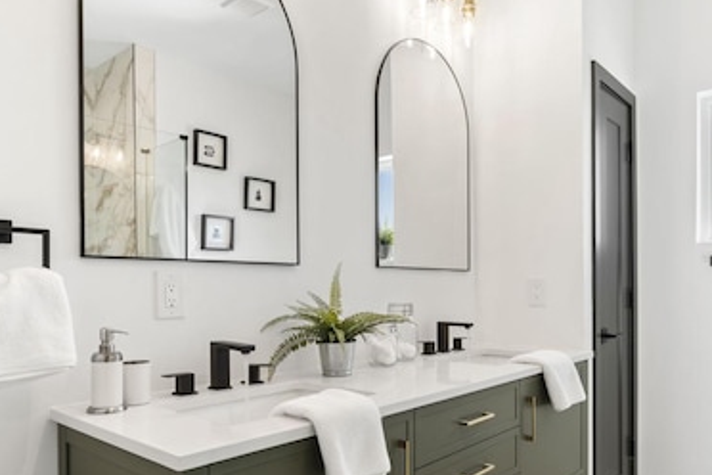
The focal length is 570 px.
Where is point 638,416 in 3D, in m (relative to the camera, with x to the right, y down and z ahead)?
(1.46, 0.93, 2.80)

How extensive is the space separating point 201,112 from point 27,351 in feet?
2.69

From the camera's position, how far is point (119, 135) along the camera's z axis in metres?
1.50

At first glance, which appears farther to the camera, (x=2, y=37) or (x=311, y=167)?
(x=311, y=167)

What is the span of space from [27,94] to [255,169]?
0.61 m

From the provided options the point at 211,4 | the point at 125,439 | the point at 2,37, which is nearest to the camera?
the point at 125,439

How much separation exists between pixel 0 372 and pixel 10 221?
38 centimetres

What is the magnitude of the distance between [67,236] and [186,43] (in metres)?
0.63

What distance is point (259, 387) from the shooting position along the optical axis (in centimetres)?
162

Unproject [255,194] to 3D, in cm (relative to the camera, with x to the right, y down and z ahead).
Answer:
(-30, -12, 178)

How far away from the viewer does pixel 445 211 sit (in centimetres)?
255

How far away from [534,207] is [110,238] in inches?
70.3

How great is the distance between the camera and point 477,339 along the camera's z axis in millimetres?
2646

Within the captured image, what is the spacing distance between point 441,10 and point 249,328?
66.5 inches

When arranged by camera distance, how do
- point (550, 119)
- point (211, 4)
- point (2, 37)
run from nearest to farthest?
point (2, 37) → point (211, 4) → point (550, 119)

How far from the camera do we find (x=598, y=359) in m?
2.43

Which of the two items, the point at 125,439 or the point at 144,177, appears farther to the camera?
the point at 144,177

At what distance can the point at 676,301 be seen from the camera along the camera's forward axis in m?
2.73

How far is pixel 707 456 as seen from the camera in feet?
8.48

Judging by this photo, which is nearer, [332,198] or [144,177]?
[144,177]

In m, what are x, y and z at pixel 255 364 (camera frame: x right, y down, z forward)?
(-0.29, 0.37, 1.64)

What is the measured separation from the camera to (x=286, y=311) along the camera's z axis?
184 centimetres

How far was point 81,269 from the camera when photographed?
141 centimetres
